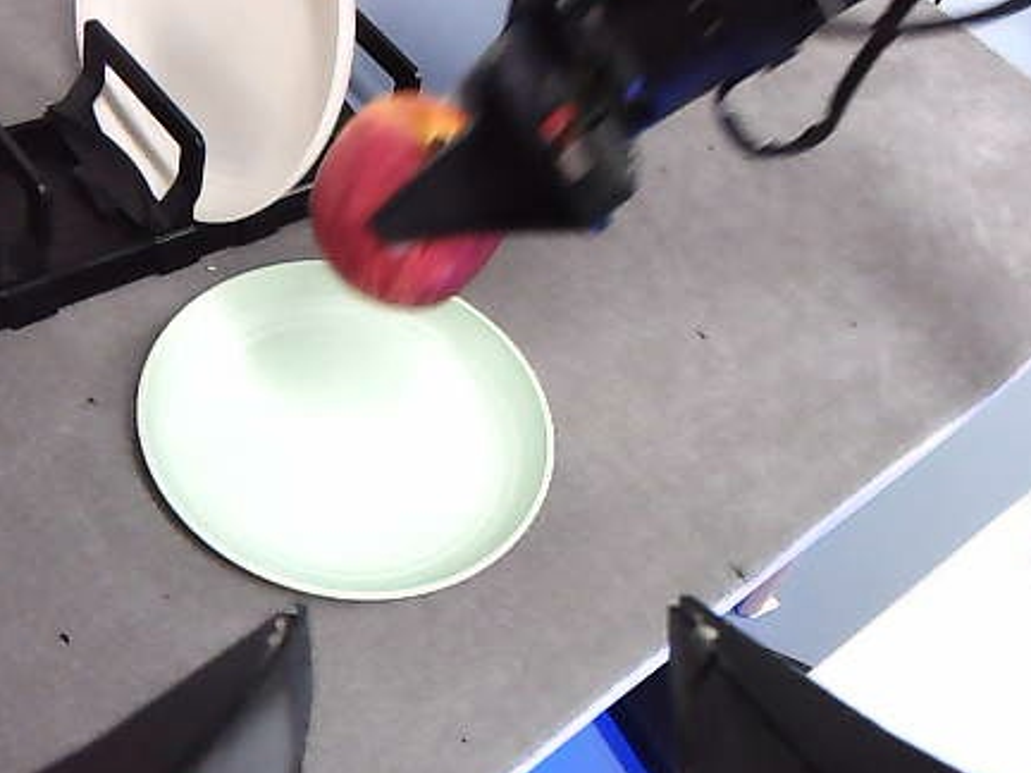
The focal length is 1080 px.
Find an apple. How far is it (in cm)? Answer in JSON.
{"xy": [404, 130], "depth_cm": 38.9}
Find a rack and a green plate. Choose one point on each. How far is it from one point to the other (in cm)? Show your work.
Rack: pixel (10, 249), depth ≈ 52.8 cm
Green plate: pixel (356, 447), depth ≈ 53.4 cm
Difference across the image ≈ 19.3 cm
Depth difference = 53.4 - 52.8 = 0.6 cm
Straight-line distance = sqrt(difference across the image^2 + depth difference^2) = sqrt(19.3^2 + 0.6^2) = 19.3 cm
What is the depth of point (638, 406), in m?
0.601
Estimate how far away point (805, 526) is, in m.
0.580
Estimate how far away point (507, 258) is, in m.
0.643
